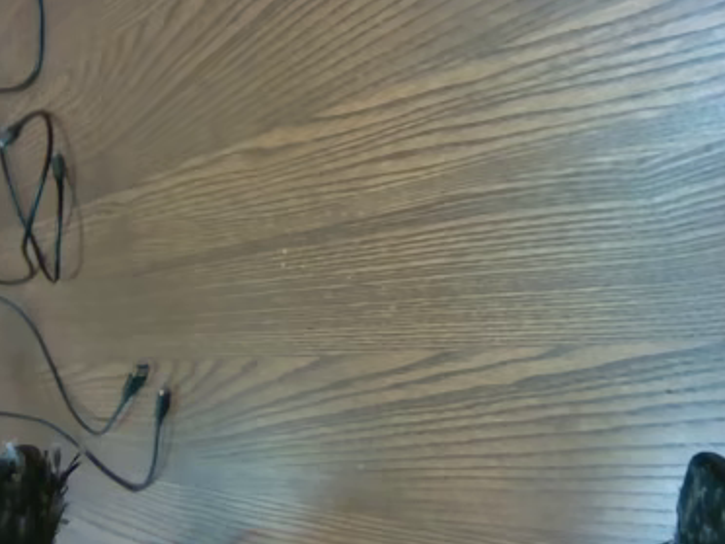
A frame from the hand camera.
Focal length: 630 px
| the surface at (490, 131) distance from viewpoint | 34 cm |
| camera-to-surface at (225, 486) distance | 57 cm |
| farther object (the surface at (100, 426) | the surface at (160, 285)) | The surface at (100, 426) |
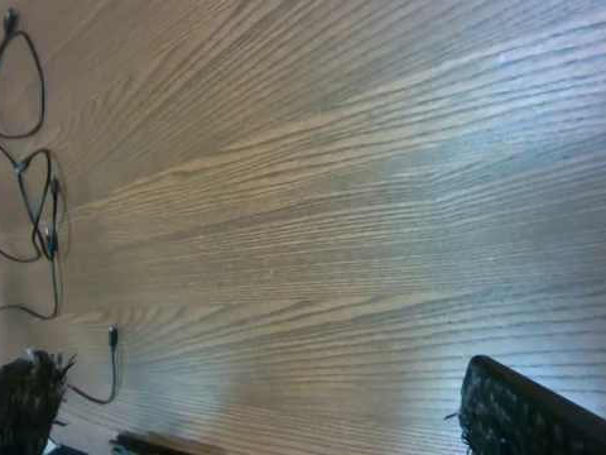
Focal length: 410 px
| the surface at (5, 48) distance from viewpoint | 61 cm |
| camera-to-surface at (317, 41) distance | 34 cm |
| farther object (the surface at (159, 277) | the surface at (480, 276)) | The surface at (159, 277) |
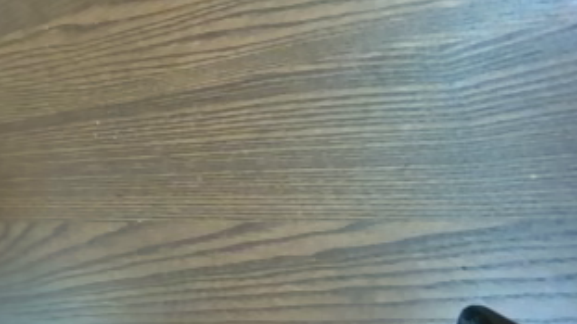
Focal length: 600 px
| the surface at (167, 130) distance from viewpoint | 41 cm |
| camera-to-surface at (572, 121) distance | 30 cm |
| farther object (the surface at (212, 147) | the surface at (462, 276)) | The surface at (212, 147) |
